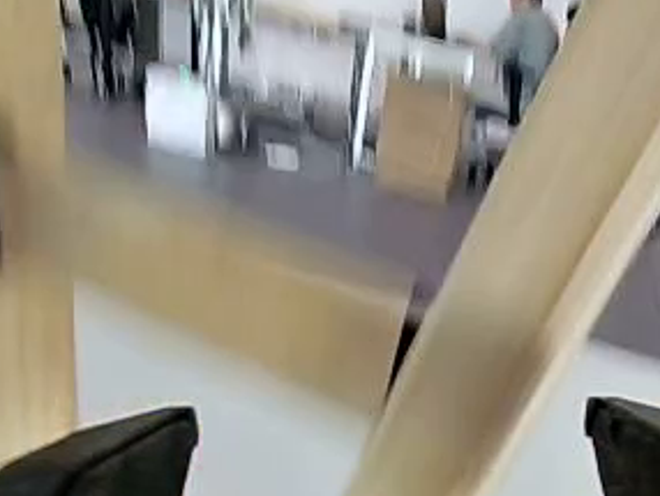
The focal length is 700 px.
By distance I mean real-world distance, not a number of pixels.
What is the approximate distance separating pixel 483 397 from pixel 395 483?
0.019 meters

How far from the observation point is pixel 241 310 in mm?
123

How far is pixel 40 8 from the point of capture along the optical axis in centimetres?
15.3

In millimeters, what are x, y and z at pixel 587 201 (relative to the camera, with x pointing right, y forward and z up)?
(33, 89, 6)

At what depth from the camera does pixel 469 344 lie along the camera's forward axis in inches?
3.60

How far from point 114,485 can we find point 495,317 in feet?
0.165

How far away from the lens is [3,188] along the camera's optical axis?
0.155 m

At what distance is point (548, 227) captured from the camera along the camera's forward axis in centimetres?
9.0

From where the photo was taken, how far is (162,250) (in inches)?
5.54

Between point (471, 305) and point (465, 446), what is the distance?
20 millimetres

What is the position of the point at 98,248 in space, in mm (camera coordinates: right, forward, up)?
(-48, 154, -1)

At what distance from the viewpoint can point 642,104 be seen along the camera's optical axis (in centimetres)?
8.6

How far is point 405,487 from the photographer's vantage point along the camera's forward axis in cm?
9.8

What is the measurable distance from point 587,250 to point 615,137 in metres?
0.014

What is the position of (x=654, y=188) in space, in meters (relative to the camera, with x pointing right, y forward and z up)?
(0.041, 0.087, 0.008)

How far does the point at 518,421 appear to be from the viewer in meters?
0.092
